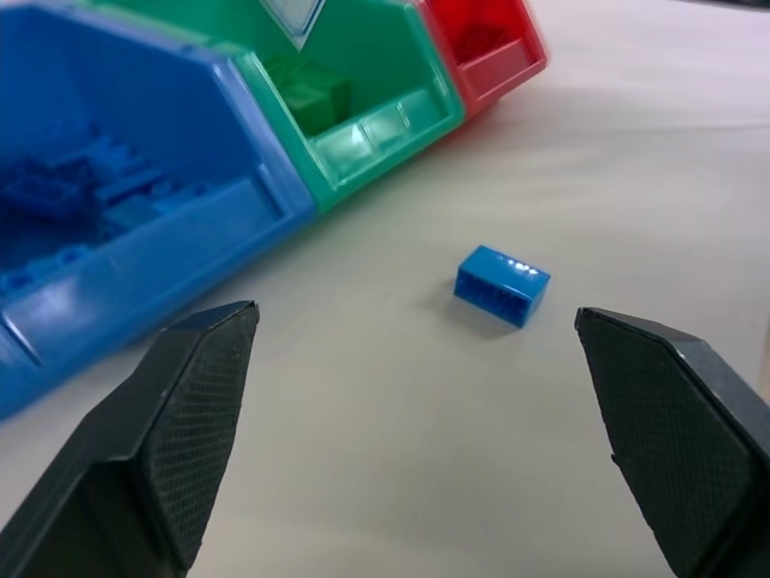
The range from the camera to the blue block is 18 cm.
Measured across, the blue block comes to 3 cm.
